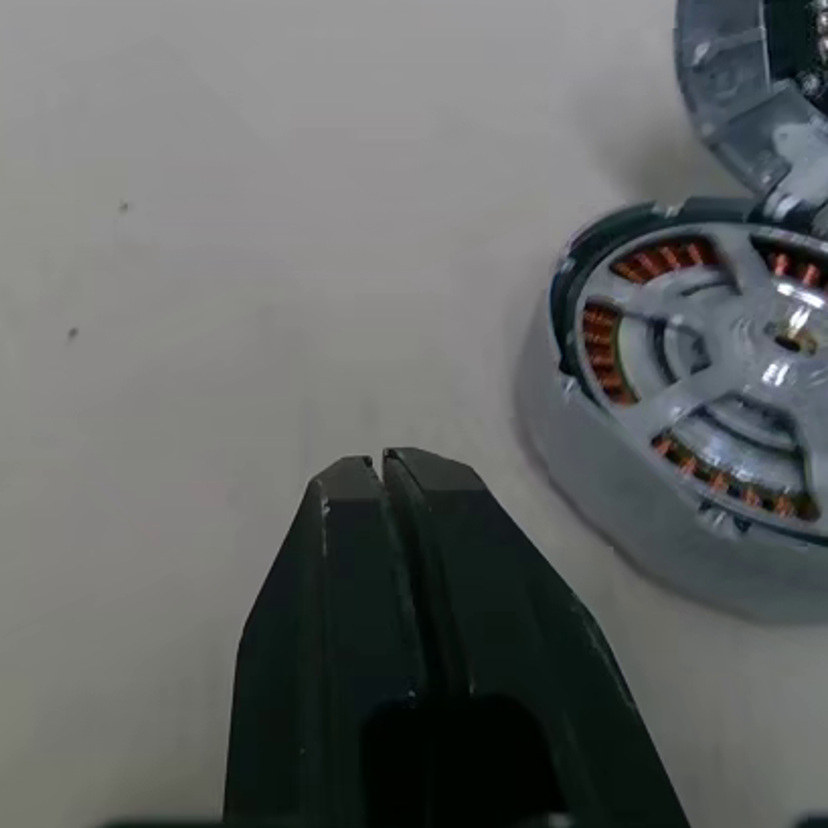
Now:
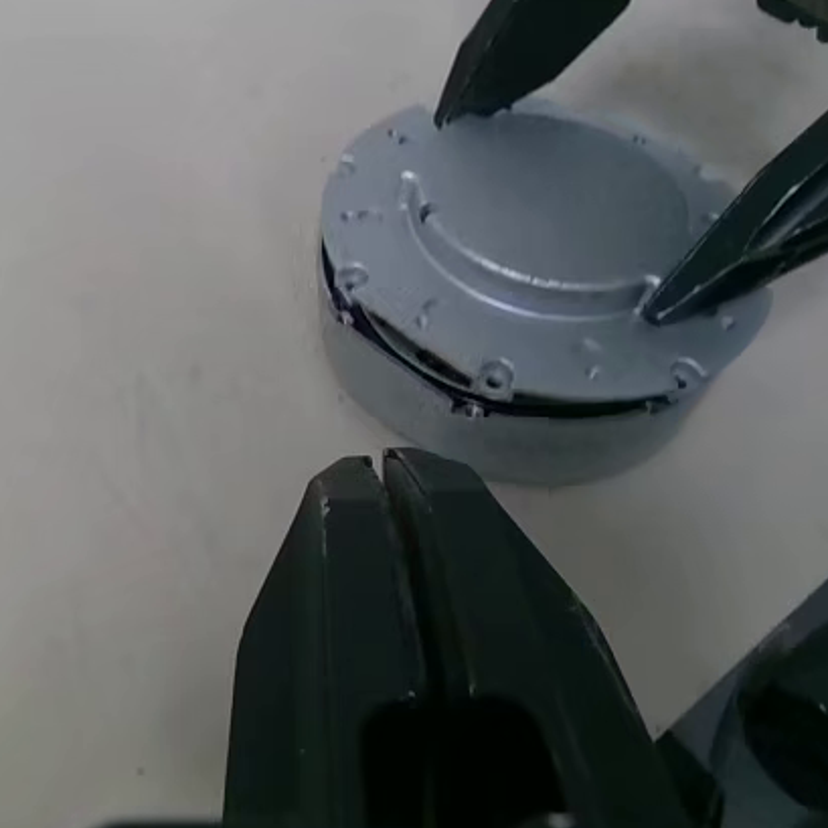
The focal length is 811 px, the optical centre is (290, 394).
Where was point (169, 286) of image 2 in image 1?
[231, 420]
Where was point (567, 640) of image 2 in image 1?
on the gripper
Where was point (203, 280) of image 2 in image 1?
[272, 420]
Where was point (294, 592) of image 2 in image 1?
on the gripper
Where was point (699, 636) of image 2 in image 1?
out of view
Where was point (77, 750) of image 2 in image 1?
out of view
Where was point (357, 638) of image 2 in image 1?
on the gripper
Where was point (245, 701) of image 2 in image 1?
on the gripper
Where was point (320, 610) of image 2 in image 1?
on the gripper
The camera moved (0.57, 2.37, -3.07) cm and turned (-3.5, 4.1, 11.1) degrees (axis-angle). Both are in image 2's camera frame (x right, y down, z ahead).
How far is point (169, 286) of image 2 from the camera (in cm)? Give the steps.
Match in image 1: (231, 420)
Lens distortion: small
Without the rotation = (231, 420) rotated by (3.5, -4.1, -11.1) degrees = (174, 387)
Disparity in y = 387 - 286 = 101 px
Pixels from centre = 387 - 394 = -7 px
Depth = (focal length * move down - pixels from centre * move ahead) / disparity = (811 * 2.37 - (-7) * (-3.07)) / 101 = (1922.07 - 21.49) / 101 = 1900.58 / 101 = 18.8 cm
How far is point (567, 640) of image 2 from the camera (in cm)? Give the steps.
Match in image 1: it moves with the camera, so can't triangulate
Depth by eye ≈ 6.5 cm
